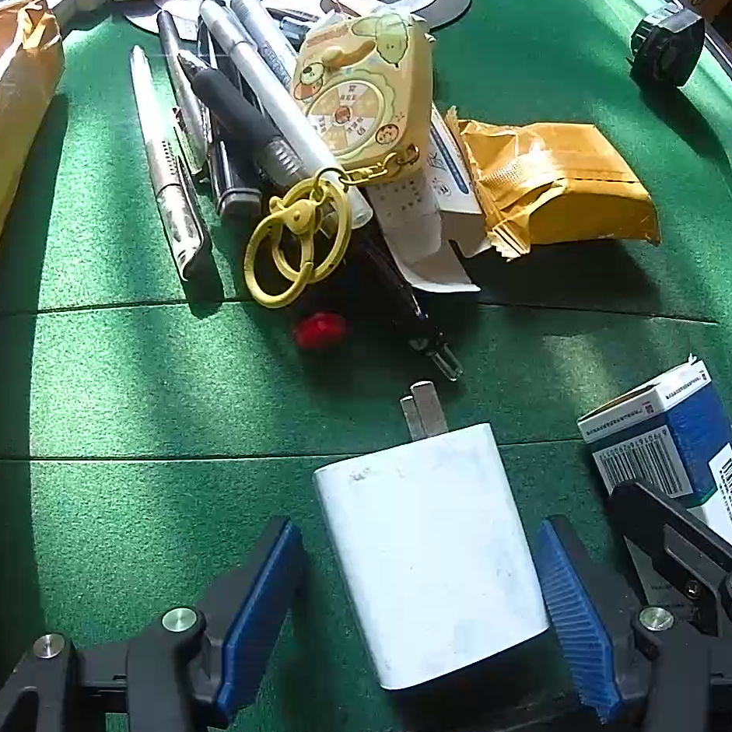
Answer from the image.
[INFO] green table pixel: (x=130, y=388)
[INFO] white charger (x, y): (x=433, y=559)
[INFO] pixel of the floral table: Floral table not found
